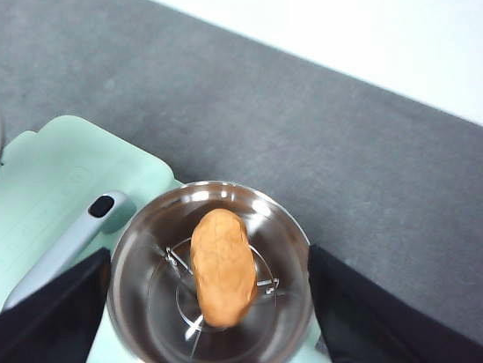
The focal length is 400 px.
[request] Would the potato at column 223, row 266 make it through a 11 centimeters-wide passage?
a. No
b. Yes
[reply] b
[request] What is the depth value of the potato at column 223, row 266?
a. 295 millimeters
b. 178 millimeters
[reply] a
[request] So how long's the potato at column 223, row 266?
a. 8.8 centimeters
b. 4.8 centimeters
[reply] a
